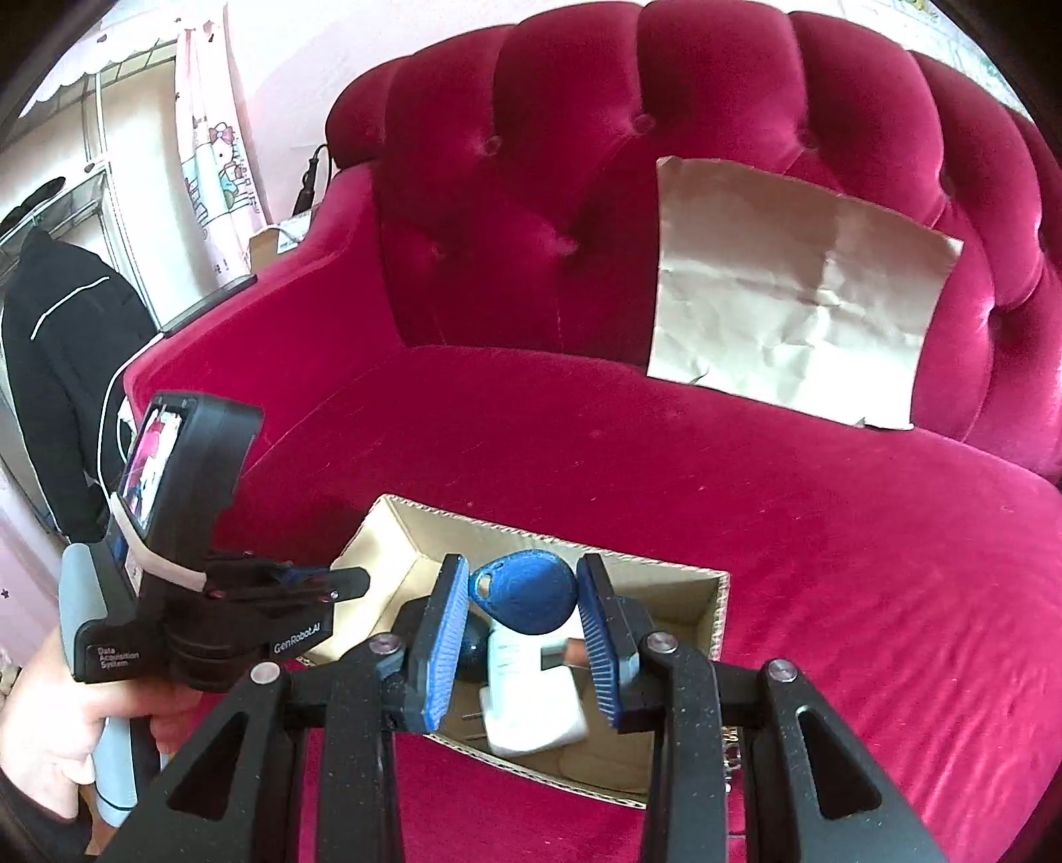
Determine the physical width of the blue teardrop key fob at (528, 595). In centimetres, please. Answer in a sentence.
A gripper closing on the blue teardrop key fob at (528, 595) needs an opening of about 2.7 centimetres.
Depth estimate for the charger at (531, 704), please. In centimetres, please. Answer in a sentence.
From the viewpoint of this photo, the charger at (531, 704) is 18.5 centimetres away.
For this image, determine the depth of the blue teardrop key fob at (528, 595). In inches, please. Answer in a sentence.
The depth of the blue teardrop key fob at (528, 595) is 4.3 inches.
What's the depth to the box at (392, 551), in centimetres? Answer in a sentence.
Looking through the camera, the box at (392, 551) is about 26.8 centimetres away.
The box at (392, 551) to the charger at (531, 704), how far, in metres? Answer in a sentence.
The 3D distance between the box at (392, 551) and the charger at (531, 704) comes to 0.141 metres.
